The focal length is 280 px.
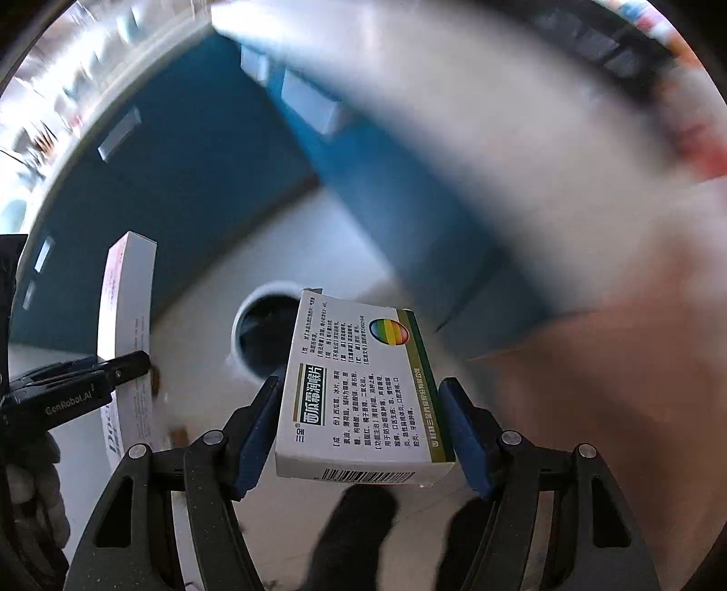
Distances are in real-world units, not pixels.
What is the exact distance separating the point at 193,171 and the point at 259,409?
770mm

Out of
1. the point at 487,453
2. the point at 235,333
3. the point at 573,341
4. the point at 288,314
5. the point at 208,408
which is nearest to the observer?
the point at 487,453

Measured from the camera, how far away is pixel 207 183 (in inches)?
25.86

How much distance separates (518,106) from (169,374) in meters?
1.316

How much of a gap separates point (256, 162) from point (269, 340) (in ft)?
1.710

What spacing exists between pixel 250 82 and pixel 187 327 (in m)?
0.924

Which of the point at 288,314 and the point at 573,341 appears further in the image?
the point at 288,314

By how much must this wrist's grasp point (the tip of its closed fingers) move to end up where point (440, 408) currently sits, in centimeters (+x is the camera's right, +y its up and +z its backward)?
(2.8, -0.1, 3.0)

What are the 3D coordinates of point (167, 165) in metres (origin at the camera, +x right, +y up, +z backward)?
(-0.495, 0.362, -0.517)

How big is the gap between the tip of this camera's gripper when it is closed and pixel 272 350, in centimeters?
67.6

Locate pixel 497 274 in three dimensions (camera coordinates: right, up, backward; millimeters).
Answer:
(91, 23, -175)

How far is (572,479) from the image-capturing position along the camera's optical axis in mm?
53

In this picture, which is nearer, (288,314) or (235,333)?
(235,333)

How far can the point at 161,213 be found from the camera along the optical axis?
0.625 m

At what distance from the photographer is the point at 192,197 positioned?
663 mm

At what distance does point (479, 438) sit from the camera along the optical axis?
74 millimetres

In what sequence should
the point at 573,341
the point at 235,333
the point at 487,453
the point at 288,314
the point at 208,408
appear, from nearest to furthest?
the point at 487,453 < the point at 573,341 < the point at 235,333 < the point at 288,314 < the point at 208,408

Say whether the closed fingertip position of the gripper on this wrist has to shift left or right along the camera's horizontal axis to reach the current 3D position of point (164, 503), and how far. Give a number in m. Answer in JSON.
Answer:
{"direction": "left", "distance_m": 0.059}

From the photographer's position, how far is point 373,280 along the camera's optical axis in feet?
2.935

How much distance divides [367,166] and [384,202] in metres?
0.055

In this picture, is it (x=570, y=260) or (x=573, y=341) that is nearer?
(x=570, y=260)

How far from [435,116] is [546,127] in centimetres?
5.7

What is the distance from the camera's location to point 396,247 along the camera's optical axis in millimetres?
459

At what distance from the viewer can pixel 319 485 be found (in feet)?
2.603

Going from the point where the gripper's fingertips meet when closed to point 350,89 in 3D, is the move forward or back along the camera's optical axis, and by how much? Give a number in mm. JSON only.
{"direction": "forward", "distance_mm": 28}

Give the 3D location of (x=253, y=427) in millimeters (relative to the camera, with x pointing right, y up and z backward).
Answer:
(-34, -36, -76)

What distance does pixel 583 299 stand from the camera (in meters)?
0.095
